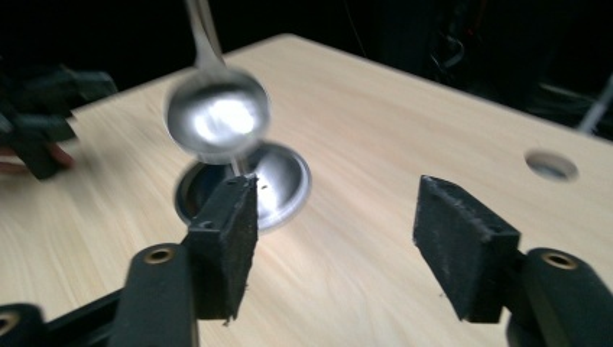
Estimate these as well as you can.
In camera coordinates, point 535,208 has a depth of 11.8in.
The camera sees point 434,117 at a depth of 16.6in.
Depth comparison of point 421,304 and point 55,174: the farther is point 55,174.
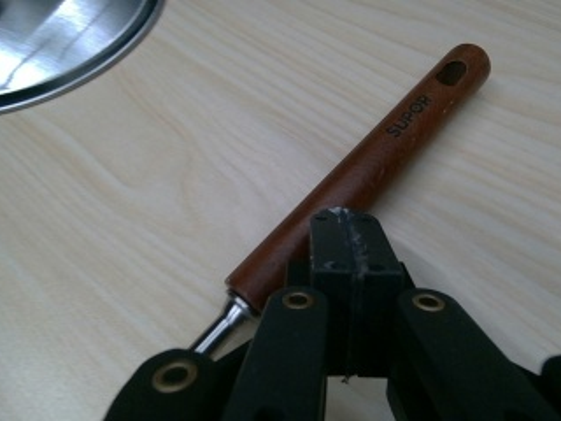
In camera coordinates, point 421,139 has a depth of 5.1in.
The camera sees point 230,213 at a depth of 5.2in.
